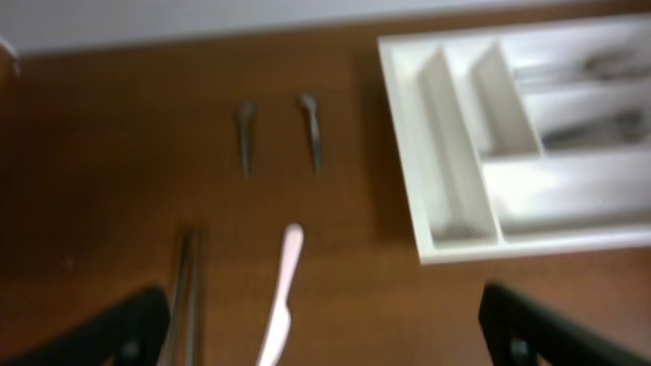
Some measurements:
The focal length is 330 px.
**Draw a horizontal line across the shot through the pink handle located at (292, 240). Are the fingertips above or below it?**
In the shot, the fingertips are below the pink handle located at (292, 240).

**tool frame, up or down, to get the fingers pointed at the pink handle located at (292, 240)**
Move the gripper down.

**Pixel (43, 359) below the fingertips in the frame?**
Yes.

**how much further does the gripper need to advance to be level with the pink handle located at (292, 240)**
10.8 in more.

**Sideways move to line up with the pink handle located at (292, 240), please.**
Probably 1.7 in to the left.

